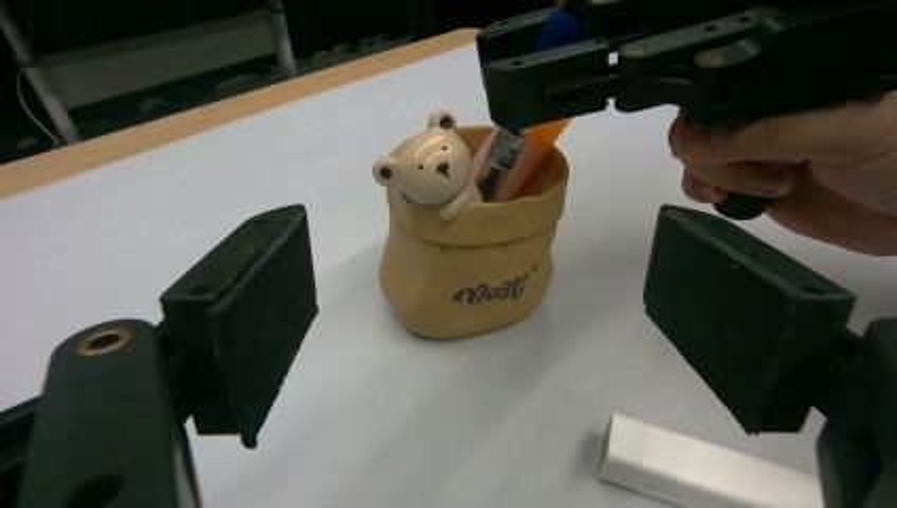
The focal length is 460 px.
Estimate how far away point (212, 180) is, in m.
0.326
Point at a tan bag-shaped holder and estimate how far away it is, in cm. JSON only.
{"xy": [466, 267], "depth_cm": 19.0}
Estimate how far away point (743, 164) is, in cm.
19.0
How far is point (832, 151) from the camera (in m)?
0.154
